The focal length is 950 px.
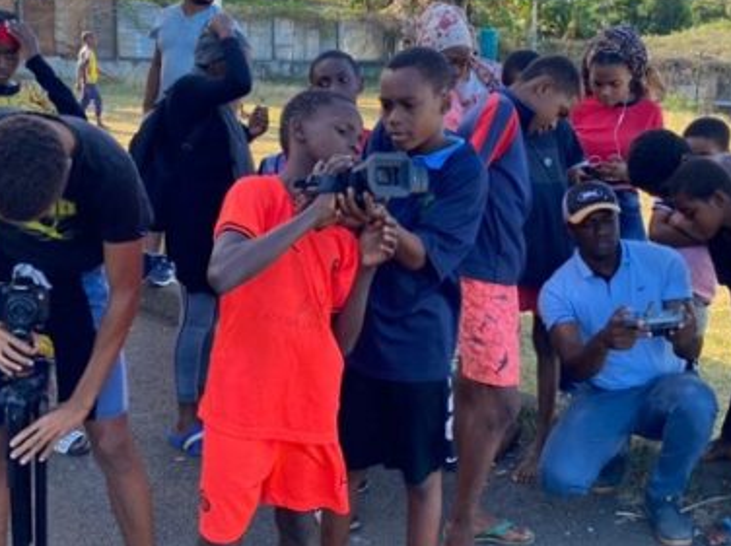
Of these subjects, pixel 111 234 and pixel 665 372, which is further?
pixel 665 372

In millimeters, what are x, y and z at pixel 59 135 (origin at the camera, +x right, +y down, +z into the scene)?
(-779, -353, 2443)

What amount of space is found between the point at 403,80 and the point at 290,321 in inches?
29.3

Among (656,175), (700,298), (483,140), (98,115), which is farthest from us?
(98,115)

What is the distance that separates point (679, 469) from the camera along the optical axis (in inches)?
134

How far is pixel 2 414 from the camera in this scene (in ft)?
8.89

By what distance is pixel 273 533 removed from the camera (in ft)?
11.3

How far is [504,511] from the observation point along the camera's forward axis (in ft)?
11.9

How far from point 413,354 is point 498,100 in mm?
902

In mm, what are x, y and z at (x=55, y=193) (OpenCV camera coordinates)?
(-740, -192, 2298)

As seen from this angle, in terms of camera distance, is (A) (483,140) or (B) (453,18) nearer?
(A) (483,140)

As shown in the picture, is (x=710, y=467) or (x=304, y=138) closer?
(x=304, y=138)

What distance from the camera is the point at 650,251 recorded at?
3.60 meters

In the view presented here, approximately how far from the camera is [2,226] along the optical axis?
105 inches

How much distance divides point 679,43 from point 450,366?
40.7 m

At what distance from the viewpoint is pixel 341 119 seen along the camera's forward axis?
2394mm

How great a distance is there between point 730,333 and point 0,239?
488cm

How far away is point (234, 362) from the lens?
2381 mm

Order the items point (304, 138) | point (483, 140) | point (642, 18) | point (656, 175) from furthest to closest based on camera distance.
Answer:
point (642, 18) → point (656, 175) → point (483, 140) → point (304, 138)

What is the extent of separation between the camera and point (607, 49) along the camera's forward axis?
4.03 metres

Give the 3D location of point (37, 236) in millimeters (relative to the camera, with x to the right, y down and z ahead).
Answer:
(-889, -102, 2621)

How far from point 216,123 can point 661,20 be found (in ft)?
182

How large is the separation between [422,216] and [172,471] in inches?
73.1
